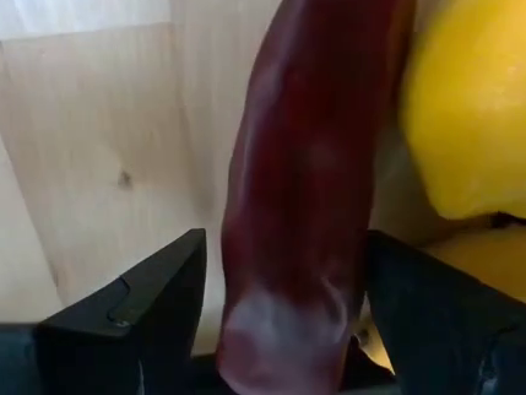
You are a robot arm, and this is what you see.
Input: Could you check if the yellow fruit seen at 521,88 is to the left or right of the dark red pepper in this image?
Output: Right.
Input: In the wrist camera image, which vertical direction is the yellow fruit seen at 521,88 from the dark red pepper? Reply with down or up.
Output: Up.
